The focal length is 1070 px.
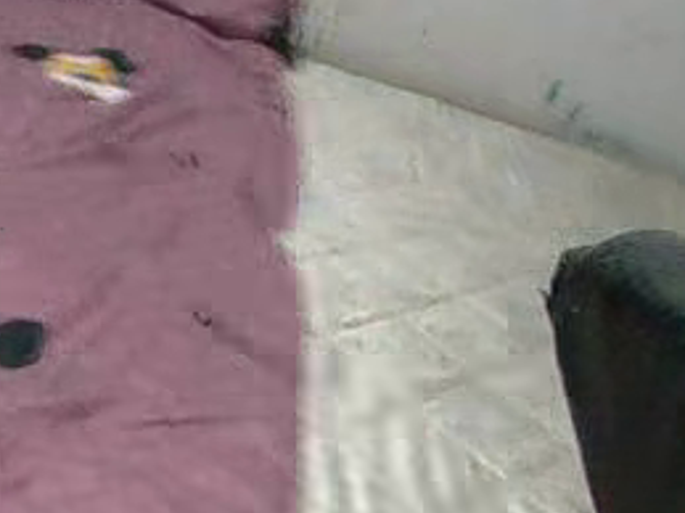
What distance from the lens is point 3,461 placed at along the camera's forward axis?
0.576 metres

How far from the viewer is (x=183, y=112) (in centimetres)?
104.3

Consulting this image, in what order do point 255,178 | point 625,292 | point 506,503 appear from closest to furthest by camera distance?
point 625,292
point 506,503
point 255,178

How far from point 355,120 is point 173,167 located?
1.301 ft

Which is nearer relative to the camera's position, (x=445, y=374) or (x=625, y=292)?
(x=625, y=292)

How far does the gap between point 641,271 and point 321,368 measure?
0.733 meters

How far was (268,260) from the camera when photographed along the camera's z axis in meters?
0.866

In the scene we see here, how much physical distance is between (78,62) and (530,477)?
0.576 metres

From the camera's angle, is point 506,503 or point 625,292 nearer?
point 625,292

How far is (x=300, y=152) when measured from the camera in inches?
45.19

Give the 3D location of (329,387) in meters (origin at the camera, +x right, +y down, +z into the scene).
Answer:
(-0.012, 0.095, 0.804)

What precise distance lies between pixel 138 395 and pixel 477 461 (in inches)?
10.32

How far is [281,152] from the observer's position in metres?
1.063

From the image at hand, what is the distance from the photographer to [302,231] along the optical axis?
999 mm

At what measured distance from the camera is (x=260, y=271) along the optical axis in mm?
849

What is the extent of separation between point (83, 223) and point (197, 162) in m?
0.174

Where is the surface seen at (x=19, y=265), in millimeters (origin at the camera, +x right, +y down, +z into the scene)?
(-227, 7, 740)

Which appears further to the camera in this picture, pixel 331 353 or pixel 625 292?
pixel 331 353

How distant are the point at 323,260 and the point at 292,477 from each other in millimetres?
315

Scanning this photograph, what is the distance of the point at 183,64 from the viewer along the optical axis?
3.722ft

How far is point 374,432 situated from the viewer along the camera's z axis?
2.552 feet

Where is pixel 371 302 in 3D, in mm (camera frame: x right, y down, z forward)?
(22, 39, 930)

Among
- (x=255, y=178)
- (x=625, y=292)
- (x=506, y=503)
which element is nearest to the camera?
(x=625, y=292)
